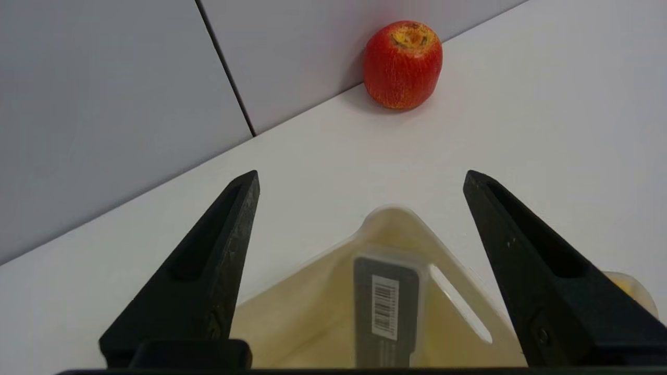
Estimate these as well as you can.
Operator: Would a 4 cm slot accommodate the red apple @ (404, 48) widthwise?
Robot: No
